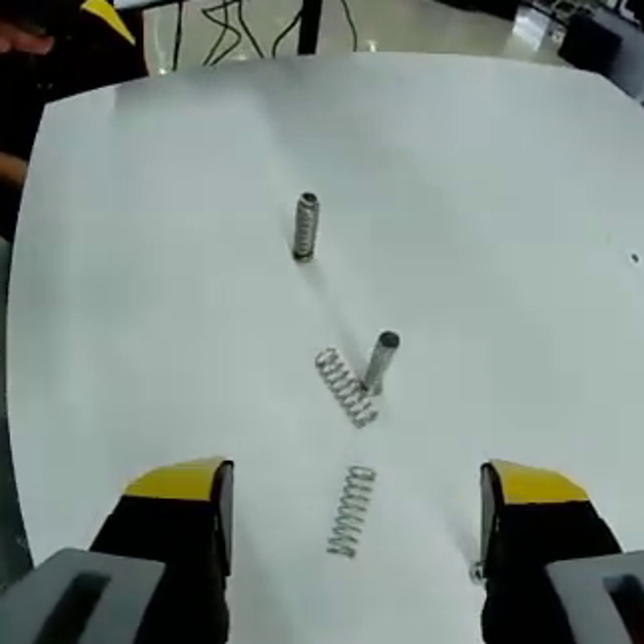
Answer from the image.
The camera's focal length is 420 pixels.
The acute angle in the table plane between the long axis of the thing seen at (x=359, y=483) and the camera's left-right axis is 73°.
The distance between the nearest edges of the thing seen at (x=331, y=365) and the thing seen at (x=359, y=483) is 27 mm.
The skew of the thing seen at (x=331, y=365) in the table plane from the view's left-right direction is 59°.
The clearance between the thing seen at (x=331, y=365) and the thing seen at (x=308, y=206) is 74 mm.
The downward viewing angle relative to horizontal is 57°.
